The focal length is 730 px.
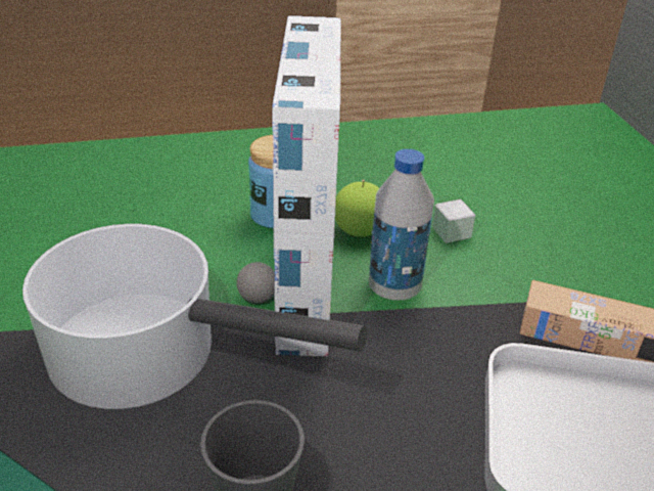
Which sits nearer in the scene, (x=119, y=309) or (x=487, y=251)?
(x=119, y=309)

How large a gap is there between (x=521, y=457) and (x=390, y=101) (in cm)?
139.9

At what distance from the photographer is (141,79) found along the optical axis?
278.2 centimetres

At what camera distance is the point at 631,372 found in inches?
28.97

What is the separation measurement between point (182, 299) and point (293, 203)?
230 mm

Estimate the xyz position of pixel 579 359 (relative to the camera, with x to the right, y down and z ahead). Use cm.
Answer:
(25.6, 11.5, 73.7)

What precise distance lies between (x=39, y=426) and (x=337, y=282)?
0.35m

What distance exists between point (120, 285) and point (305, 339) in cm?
27.8

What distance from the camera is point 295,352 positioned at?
2.466 feet

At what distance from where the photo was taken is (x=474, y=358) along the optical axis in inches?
29.91

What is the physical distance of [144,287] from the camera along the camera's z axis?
0.81 meters

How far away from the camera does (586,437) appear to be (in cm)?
67.8

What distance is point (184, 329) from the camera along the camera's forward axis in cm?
67.7

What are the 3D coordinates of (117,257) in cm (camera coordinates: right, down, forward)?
(-22.5, 1.3, 78.5)

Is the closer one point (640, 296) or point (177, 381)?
point (177, 381)

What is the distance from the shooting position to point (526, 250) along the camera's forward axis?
918 mm

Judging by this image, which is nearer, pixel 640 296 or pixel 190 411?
pixel 190 411
